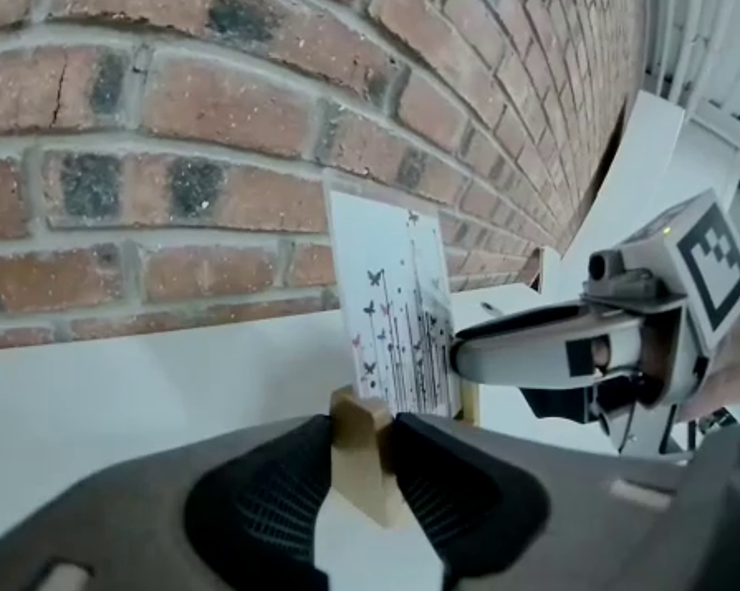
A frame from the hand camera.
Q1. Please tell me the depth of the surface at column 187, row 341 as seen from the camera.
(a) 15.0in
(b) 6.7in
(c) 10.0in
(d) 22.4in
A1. b

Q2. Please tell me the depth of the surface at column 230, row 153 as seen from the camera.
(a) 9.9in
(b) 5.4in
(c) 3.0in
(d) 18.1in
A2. b

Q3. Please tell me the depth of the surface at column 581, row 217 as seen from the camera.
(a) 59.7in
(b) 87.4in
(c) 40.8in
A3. c

